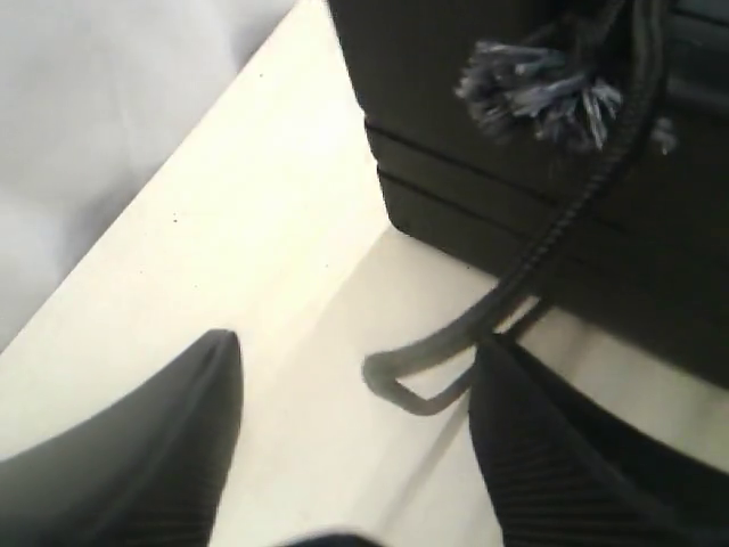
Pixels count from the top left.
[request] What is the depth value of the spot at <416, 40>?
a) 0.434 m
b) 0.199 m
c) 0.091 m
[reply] b
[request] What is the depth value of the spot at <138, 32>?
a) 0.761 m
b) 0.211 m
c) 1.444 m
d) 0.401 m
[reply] d
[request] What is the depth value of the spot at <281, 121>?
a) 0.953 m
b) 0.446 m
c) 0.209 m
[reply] b
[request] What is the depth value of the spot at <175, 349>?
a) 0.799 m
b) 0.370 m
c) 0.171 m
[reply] b
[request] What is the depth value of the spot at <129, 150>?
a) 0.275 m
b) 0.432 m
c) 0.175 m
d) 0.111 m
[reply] b
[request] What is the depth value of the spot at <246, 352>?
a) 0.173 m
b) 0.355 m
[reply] b
